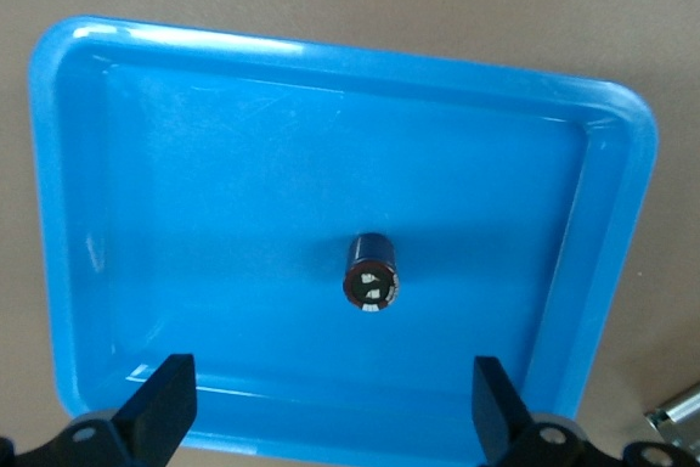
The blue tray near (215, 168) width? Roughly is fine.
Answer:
13 inches.
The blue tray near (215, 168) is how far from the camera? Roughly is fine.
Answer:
11 inches.
